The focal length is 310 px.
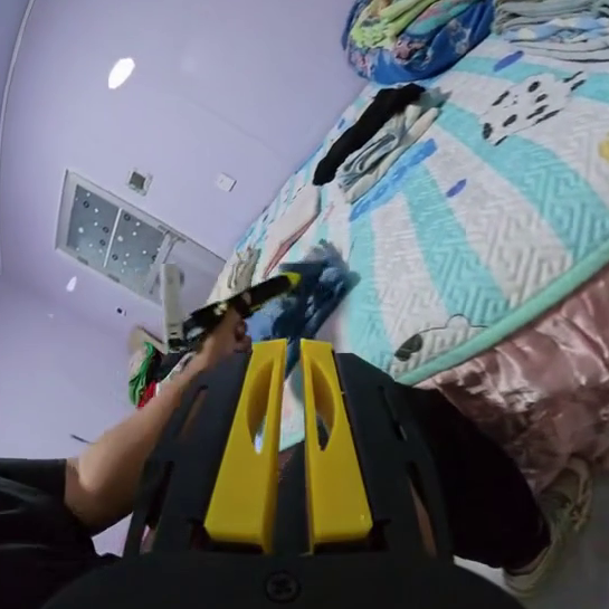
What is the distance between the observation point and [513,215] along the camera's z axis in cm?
26.8

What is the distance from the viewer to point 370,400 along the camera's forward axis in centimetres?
8.9

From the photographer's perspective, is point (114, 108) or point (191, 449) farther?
point (114, 108)

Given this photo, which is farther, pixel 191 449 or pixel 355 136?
pixel 355 136

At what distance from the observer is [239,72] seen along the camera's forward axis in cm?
131.2

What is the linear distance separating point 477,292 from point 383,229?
0.695ft

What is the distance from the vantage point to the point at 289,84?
1.345 m

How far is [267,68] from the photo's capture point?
4.265 feet

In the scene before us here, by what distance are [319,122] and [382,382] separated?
1654 millimetres

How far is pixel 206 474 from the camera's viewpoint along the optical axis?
0.065 metres

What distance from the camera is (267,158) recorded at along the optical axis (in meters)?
1.602

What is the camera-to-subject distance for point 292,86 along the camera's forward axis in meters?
1.351

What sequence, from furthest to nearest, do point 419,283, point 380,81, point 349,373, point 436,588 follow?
point 380,81
point 419,283
point 349,373
point 436,588

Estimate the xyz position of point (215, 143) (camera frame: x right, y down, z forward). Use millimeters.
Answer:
(-468, -877, 1563)

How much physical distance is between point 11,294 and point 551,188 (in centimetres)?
369.0

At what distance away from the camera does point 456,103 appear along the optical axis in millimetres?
482

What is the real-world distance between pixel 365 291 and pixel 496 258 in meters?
0.168

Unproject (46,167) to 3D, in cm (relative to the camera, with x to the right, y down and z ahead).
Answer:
(-172.1, -100.3, 161.9)

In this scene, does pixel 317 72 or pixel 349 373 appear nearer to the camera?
pixel 349 373

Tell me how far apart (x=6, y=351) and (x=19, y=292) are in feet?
2.141

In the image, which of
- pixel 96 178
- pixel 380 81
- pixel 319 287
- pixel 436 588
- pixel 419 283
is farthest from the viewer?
pixel 96 178

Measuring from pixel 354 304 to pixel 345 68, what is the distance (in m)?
1.426

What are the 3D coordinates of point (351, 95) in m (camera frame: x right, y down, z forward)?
(0.230, -1.011, 1.355)
